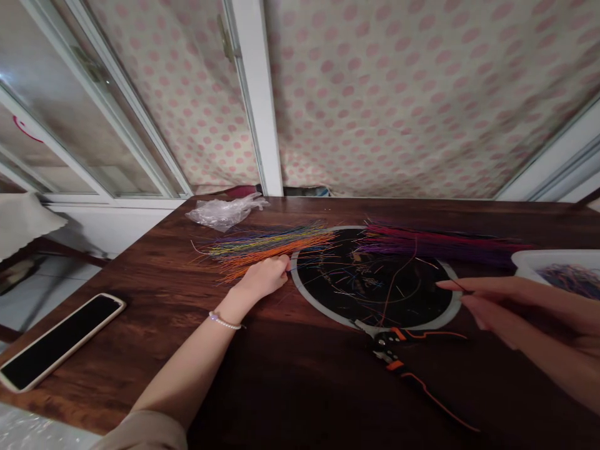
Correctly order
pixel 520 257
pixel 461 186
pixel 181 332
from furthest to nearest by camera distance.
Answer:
1. pixel 461 186
2. pixel 520 257
3. pixel 181 332

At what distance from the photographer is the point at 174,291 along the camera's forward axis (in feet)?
1.192

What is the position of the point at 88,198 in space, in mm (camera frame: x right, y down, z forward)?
(-955, -156, 781)

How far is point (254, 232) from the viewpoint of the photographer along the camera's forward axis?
1.691ft

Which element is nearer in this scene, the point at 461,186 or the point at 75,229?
the point at 461,186

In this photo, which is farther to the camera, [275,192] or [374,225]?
[275,192]

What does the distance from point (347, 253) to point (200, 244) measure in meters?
0.354

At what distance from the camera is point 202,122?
54.6 centimetres

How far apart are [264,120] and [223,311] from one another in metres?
0.563

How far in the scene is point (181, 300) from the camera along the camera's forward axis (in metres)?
0.348

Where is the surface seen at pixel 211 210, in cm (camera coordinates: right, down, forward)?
(-25.6, -5.6, 54.2)

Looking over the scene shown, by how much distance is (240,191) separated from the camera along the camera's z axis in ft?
2.911

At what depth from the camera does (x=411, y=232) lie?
46.9cm

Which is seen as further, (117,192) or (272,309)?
(117,192)

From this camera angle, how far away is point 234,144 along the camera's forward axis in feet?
1.947

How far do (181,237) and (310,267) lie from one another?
35.4 centimetres

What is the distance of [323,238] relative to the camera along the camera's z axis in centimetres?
48.3

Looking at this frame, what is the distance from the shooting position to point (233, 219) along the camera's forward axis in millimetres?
531

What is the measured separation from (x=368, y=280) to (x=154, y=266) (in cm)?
46.2

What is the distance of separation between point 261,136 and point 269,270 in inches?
18.63

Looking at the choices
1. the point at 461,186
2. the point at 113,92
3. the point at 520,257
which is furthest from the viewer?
the point at 461,186

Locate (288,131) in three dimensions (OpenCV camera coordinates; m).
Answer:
(-0.039, -0.391, 0.613)

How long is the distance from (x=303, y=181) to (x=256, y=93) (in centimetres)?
35.7
